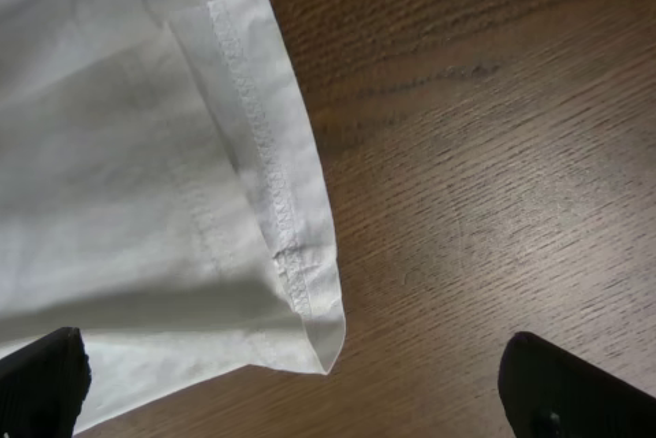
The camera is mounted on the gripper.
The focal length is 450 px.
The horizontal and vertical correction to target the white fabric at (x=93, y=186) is 7.0 centimetres left and 0.8 centimetres up.
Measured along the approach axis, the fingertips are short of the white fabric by 6.9 centimetres.
